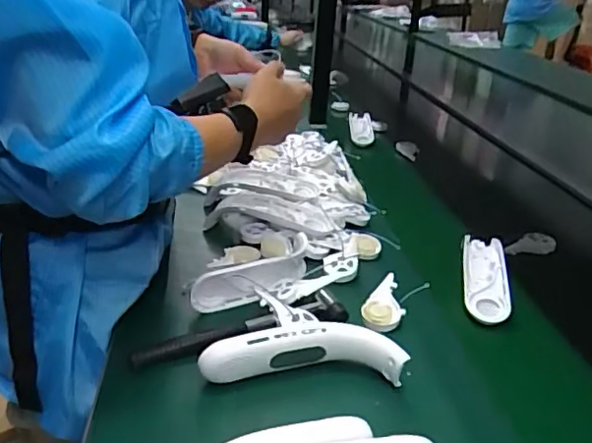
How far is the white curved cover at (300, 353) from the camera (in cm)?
55.7
